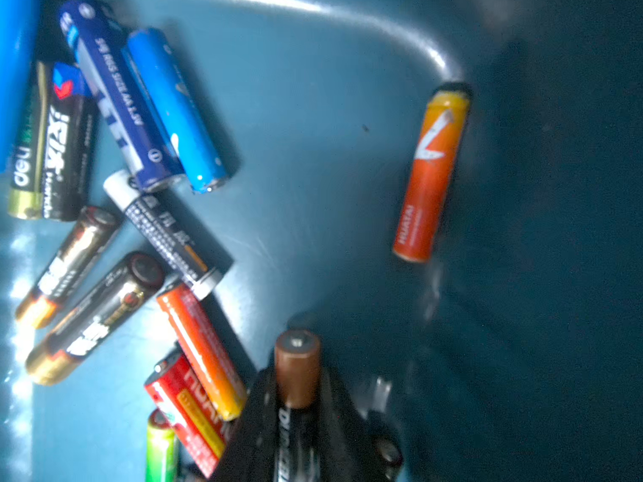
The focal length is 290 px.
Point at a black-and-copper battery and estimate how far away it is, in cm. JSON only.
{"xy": [134, 279], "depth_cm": 8.3}
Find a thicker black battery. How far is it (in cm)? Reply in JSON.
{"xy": [71, 105], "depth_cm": 7.8}
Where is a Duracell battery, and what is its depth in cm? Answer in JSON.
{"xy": [297, 348], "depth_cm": 8.2}
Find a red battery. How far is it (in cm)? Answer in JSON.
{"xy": [173, 387], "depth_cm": 8.7}
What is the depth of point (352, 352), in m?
0.09
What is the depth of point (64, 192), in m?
0.08
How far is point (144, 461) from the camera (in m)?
0.10
